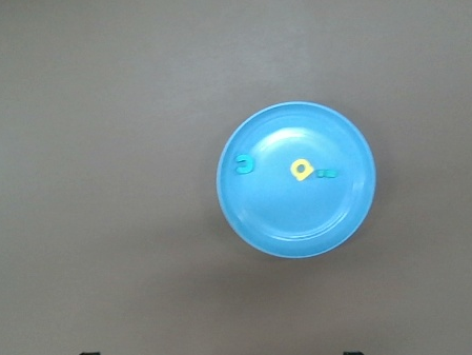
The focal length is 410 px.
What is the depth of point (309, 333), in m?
0.574
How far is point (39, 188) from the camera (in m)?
0.546
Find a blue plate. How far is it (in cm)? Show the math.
Location: (295, 180)
Opposite edges: (240, 235), (351, 124)
Apparent span = √((351 − 240)² + (235 − 124)²) = 157 px
True span ≈ 19.6 cm
Distance from the camera = focal length × true span ÷ apparent span = 410 × 19.6 ÷ 157 = 51.2 cm
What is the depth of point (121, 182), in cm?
54.2
